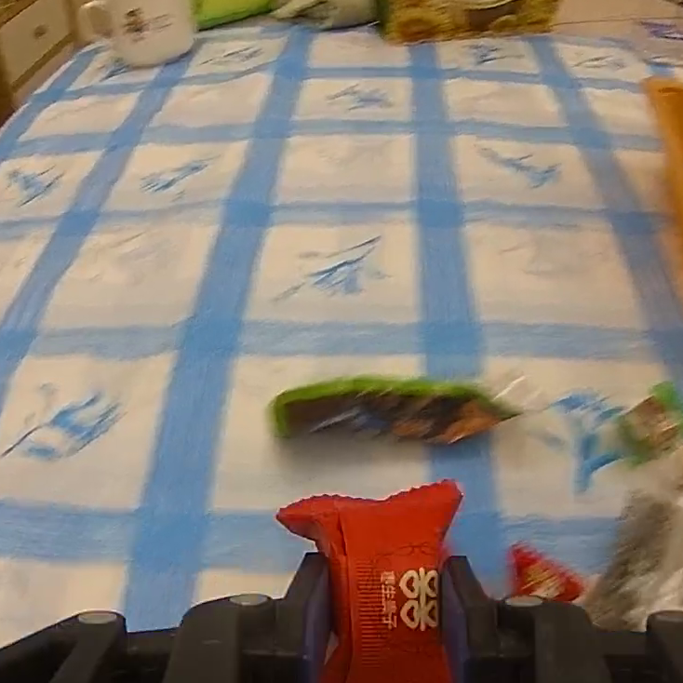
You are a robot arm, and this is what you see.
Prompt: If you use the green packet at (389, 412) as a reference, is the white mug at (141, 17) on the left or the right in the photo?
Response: left

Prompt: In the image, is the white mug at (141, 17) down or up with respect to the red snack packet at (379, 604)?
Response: up

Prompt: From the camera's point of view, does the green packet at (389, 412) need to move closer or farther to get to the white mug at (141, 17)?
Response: farther

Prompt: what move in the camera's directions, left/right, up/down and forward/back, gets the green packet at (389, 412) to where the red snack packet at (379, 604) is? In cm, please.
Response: 0.2 left, then 3.7 down, then 14.2 back

